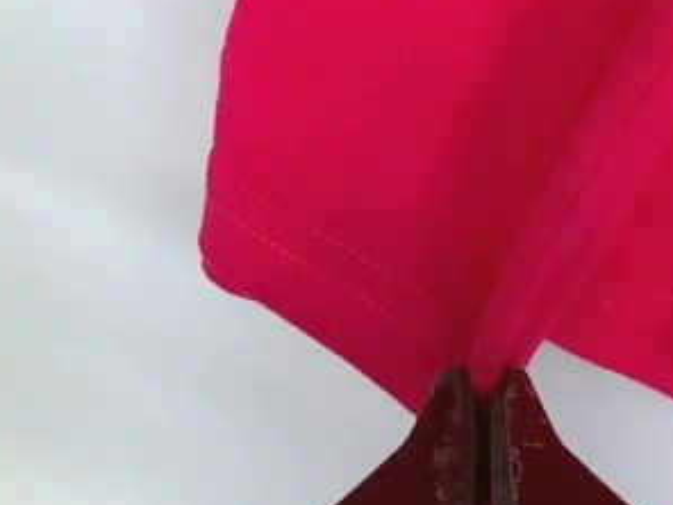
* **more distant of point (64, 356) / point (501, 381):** point (64, 356)
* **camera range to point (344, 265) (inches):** 7.2
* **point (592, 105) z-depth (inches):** 5.8
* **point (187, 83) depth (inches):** 7.9
